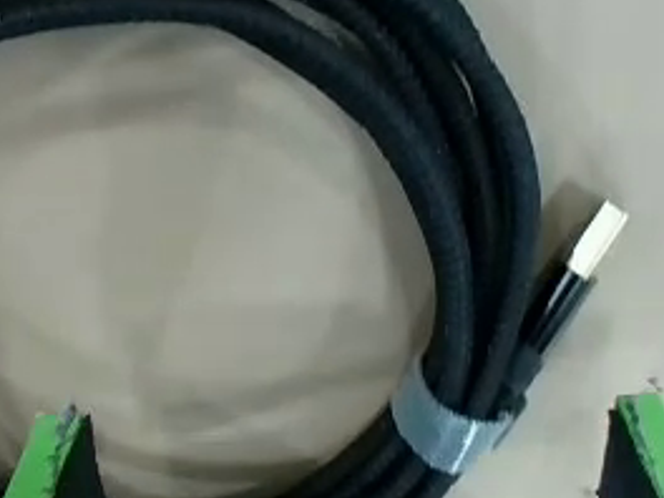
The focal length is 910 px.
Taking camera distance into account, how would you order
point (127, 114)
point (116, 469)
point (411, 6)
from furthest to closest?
1. point (116, 469)
2. point (127, 114)
3. point (411, 6)

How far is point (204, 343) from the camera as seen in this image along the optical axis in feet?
0.519

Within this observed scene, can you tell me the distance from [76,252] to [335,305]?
0.148 ft

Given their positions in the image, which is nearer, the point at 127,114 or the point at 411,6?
the point at 411,6

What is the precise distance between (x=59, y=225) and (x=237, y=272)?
0.102 feet

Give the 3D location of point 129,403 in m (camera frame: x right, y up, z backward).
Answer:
(-0.037, -0.029, -0.163)

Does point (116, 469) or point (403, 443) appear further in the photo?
point (116, 469)

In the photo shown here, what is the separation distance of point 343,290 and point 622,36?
0.062 metres

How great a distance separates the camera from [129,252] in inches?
5.96

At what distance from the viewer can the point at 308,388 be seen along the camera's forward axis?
0.162m

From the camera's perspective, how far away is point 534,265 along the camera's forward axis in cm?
13.8

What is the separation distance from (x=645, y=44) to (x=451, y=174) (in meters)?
0.039

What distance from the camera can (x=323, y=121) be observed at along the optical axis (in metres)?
0.142

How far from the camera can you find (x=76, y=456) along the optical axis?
0.439 feet

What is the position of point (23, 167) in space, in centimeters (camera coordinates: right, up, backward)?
(-5.1, 1.3, -14.5)

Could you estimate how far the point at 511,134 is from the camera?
0.421 feet

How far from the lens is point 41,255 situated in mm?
152
